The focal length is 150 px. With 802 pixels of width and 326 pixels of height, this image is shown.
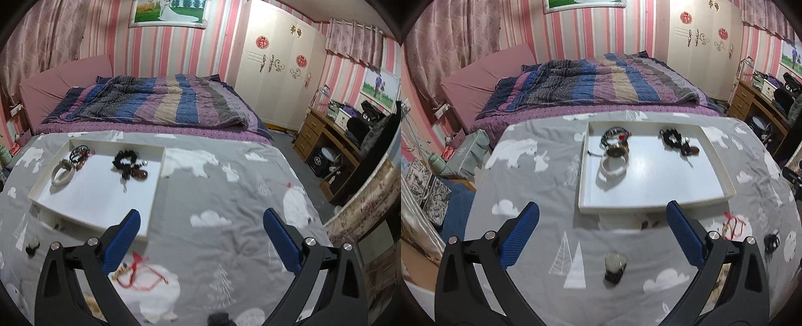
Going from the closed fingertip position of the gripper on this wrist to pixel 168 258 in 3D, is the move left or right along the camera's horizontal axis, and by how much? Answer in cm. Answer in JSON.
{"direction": "left", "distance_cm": 5.7}

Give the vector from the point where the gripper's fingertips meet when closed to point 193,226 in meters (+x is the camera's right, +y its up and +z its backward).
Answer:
(-0.015, -0.083, -0.152)

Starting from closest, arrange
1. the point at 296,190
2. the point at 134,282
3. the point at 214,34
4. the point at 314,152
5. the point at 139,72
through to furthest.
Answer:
the point at 134,282 → the point at 296,190 → the point at 314,152 → the point at 214,34 → the point at 139,72

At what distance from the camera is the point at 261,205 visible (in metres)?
0.34

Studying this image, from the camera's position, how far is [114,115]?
1.03 metres

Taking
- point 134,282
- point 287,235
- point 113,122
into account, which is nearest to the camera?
point 287,235

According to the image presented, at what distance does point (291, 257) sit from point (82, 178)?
422 millimetres

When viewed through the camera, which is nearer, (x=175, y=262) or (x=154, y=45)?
(x=175, y=262)

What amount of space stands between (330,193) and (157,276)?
6.966 ft

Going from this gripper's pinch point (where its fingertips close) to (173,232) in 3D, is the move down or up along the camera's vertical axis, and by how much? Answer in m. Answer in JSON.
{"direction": "down", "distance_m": 0.090}

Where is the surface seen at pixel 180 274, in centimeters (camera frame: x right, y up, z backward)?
(-3.4, -18.1, -20.7)

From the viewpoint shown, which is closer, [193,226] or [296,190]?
[193,226]

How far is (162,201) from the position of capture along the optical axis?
311 mm

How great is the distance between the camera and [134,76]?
7.765 ft

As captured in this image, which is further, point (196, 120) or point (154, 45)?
point (154, 45)

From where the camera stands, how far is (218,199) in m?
0.34

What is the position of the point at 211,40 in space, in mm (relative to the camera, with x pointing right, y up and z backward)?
(174, 2150, -2052)

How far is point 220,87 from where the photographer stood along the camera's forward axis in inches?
79.59

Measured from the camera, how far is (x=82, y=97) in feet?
3.80

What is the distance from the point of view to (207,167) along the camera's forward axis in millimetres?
409

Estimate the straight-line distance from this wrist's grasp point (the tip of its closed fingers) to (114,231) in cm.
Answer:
7.5

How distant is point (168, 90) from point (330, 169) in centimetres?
225.9

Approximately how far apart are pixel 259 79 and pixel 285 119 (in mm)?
919

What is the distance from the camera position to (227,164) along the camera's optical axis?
429 mm

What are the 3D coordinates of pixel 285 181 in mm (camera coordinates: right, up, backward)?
(252, -51, -413)

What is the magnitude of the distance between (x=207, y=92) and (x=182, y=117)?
83.5 centimetres

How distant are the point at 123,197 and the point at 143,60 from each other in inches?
112.76
